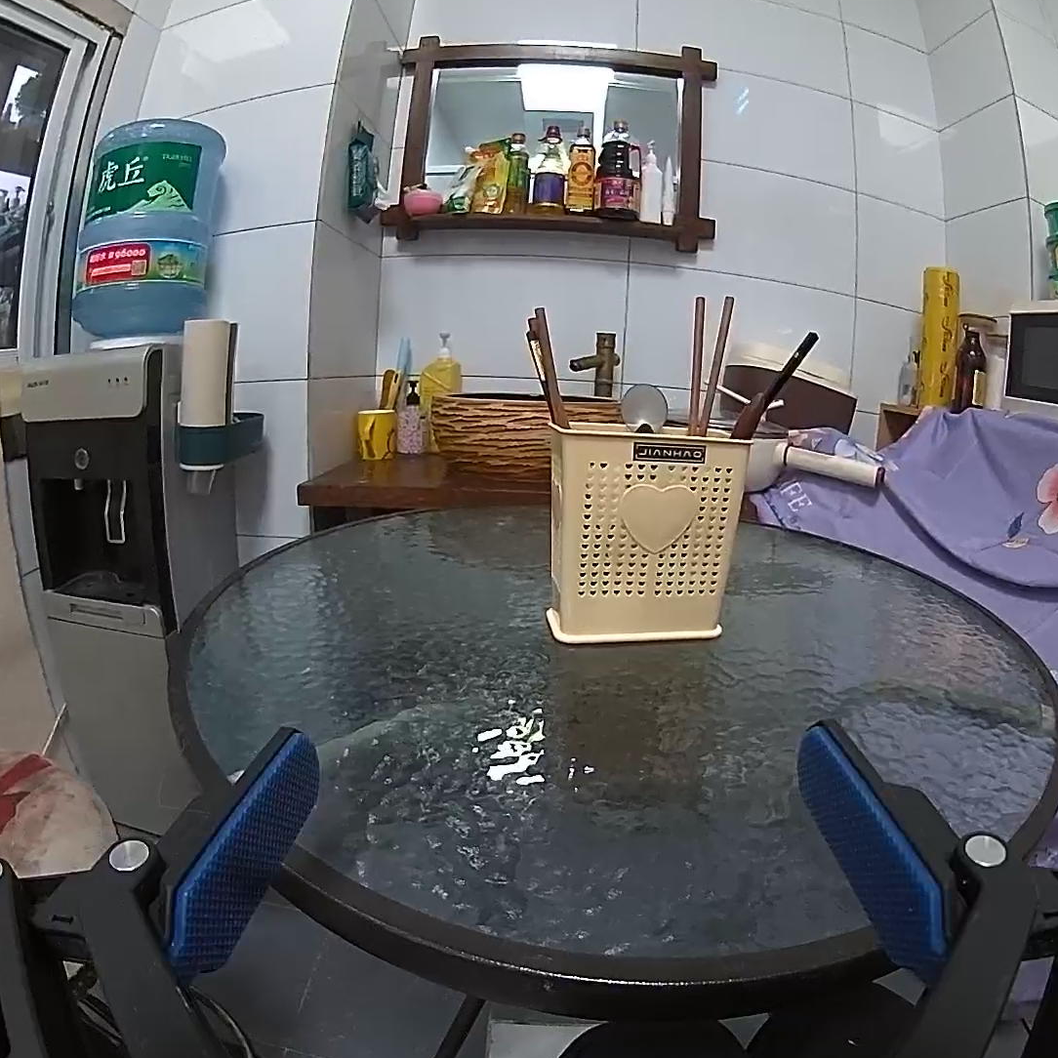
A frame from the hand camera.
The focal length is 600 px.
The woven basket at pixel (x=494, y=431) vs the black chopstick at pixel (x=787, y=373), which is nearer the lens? black chopstick
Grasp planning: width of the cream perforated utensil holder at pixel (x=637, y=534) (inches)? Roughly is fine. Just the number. 5
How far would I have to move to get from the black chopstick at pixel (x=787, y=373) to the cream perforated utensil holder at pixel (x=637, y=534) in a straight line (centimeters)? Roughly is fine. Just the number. 16
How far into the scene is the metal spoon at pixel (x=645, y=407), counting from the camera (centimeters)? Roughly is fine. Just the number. 45
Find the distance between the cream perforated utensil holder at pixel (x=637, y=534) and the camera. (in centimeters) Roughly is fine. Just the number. 42
